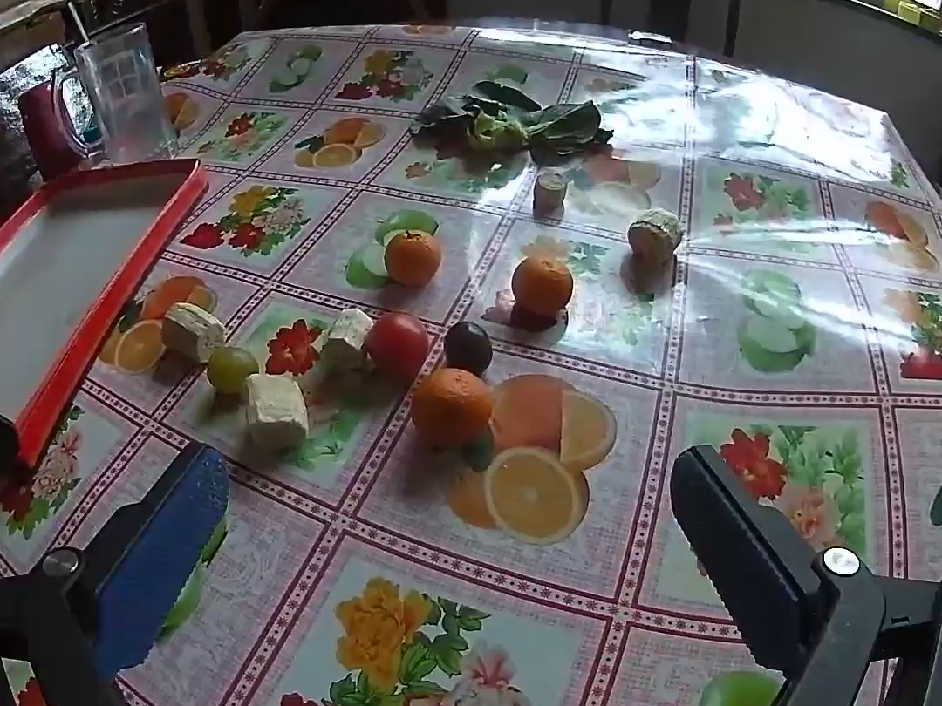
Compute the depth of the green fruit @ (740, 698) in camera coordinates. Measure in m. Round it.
0.14 m.

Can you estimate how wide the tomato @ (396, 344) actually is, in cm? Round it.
Roughly 3 cm.

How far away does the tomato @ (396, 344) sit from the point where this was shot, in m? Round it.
It's about 0.27 m away.

